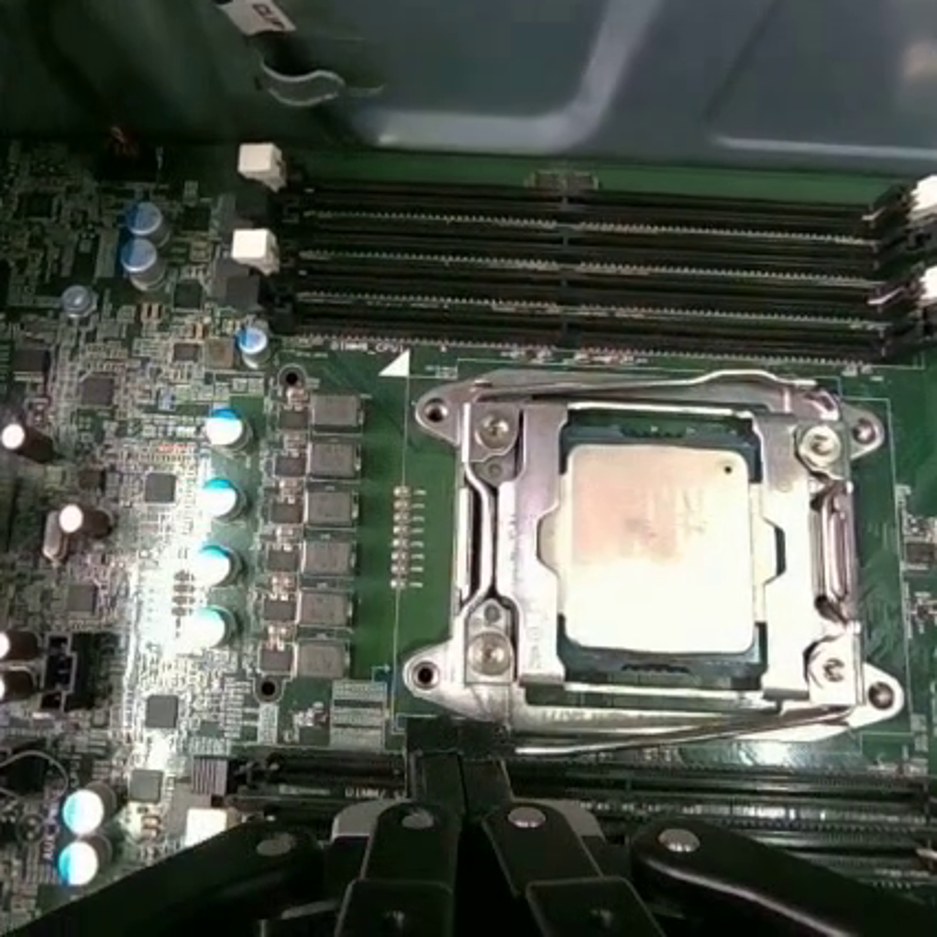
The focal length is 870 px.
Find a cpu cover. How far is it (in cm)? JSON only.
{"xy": [658, 412], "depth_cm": 18.8}
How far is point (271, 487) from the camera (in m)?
0.19
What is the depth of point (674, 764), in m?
0.17
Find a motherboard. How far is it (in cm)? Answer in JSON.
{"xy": [364, 280], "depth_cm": 19.6}
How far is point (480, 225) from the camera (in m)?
0.20
